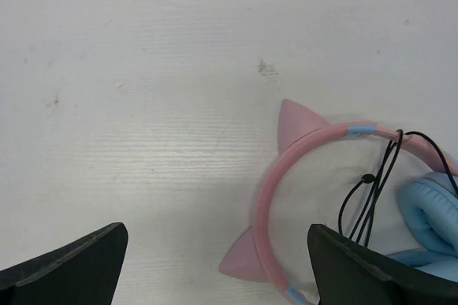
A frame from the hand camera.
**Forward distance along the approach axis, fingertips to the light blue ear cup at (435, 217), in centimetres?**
It's 5.5 cm.

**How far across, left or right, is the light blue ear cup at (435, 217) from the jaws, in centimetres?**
That's 16.5 cm right.

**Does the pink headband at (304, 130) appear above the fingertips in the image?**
Yes.

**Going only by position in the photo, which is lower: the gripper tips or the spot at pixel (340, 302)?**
The spot at pixel (340, 302) is lower in the photo.

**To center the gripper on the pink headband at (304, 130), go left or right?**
From what I can see, right.

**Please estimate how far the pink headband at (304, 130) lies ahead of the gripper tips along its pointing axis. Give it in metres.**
The pink headband at (304, 130): 0.146 m.

